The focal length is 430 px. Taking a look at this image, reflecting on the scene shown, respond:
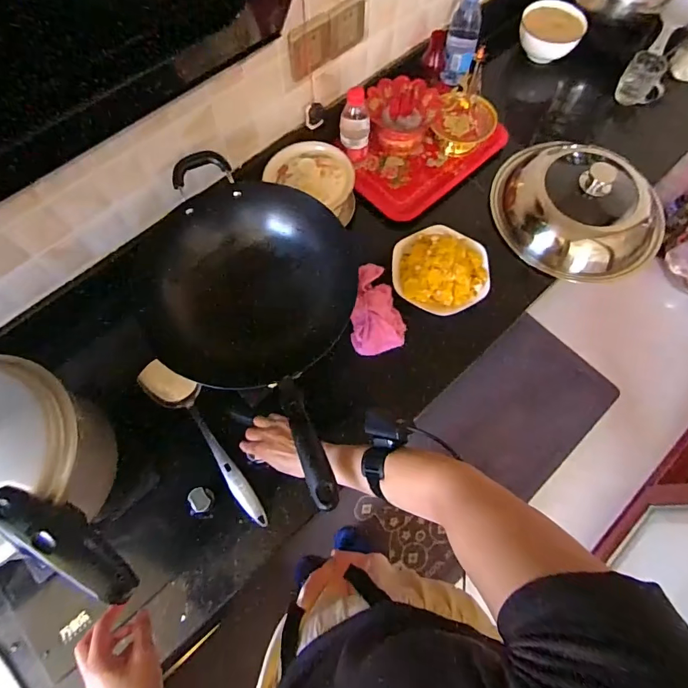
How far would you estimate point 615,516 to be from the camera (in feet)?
5.161

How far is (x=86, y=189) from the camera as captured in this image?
2.225ft

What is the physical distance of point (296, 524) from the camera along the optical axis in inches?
28.89

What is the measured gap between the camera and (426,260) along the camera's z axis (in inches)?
32.72

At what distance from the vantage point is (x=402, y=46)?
3.219 feet

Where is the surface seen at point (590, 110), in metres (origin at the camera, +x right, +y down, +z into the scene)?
(0.768, -0.727, 1.344)

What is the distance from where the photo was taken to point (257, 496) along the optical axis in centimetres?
73.1

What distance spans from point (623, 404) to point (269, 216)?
1563 millimetres

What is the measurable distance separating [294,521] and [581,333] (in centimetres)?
168.8

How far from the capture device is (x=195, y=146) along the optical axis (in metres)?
0.765

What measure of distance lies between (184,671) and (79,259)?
0.687m

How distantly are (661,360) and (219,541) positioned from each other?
1916 mm

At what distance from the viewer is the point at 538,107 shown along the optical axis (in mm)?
1401

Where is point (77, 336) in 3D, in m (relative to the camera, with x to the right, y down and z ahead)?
(-0.463, -0.013, 0.752)

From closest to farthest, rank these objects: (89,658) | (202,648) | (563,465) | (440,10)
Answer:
(89,658)
(202,648)
(440,10)
(563,465)

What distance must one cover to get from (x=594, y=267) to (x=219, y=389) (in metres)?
0.844

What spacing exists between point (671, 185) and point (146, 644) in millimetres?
2677

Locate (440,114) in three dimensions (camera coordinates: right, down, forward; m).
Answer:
(0.220, -0.522, 0.984)

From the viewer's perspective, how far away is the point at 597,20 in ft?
3.753

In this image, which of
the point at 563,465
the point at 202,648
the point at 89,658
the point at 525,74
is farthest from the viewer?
the point at 563,465

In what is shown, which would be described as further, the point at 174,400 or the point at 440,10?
the point at 440,10

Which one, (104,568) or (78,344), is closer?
(104,568)

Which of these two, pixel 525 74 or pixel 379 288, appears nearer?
pixel 379 288
